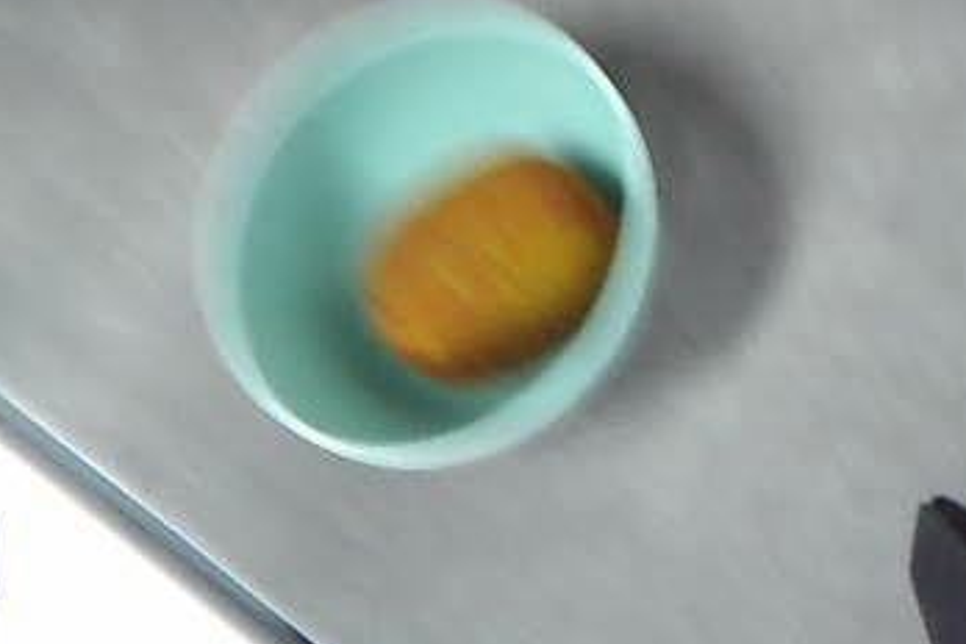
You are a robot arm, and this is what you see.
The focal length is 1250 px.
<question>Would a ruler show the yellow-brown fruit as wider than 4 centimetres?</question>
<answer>Yes</answer>
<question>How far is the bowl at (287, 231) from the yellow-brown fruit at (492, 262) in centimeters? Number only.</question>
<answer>7</answer>
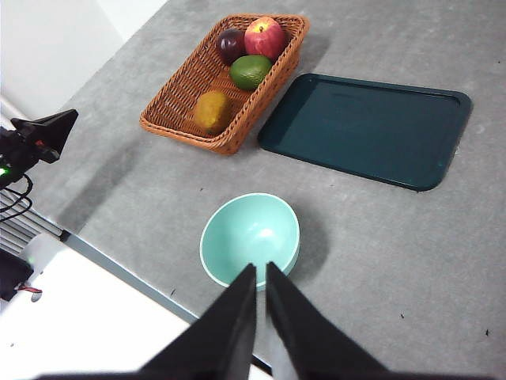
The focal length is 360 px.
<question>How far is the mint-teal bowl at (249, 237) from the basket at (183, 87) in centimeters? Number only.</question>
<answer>32</answer>
